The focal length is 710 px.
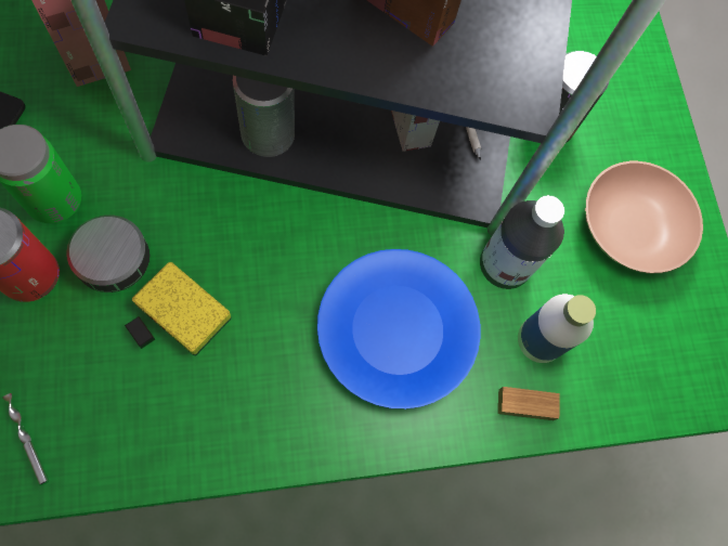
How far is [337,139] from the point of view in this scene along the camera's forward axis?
89.2cm

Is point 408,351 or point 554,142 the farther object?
point 408,351

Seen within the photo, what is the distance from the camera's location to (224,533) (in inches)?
59.47

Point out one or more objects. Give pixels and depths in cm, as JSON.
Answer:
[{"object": "can", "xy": [264, 116], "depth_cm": 78.3}, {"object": "bowl", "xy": [644, 217], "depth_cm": 90.5}, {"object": "block", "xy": [529, 403], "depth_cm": 79.8}]

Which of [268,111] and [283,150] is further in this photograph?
[283,150]

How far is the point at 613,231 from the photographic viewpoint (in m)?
0.895

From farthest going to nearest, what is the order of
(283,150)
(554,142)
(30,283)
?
1. (283,150)
2. (30,283)
3. (554,142)

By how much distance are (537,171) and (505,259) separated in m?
0.117

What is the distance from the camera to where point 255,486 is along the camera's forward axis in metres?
0.763

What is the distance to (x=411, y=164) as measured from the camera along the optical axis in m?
0.890

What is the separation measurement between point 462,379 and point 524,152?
1.061ft

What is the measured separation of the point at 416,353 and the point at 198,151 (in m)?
0.362

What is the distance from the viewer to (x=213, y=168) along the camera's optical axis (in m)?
0.879

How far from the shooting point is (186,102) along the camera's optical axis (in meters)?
0.891

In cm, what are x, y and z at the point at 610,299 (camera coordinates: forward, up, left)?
(86.8, -3.3, -30.5)

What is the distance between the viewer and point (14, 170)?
72.5cm

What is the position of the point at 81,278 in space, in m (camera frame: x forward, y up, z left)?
(0.790, -0.007, 0.312)

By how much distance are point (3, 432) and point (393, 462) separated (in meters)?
0.418
